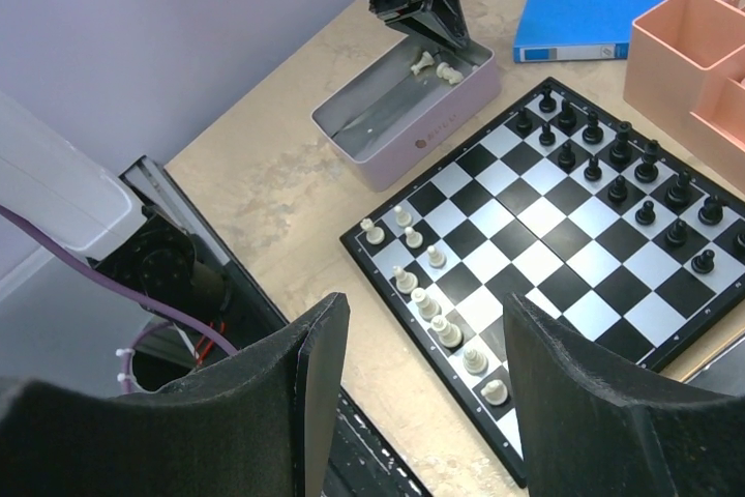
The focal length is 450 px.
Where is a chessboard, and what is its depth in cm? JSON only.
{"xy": [559, 214], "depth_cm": 40.0}
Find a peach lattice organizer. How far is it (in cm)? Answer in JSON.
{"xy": [706, 41], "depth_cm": 39.7}
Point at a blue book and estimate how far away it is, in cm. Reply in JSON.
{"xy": [571, 30], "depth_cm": 49.6}
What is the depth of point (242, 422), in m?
0.066
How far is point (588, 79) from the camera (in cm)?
48.1
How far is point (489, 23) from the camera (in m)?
0.563
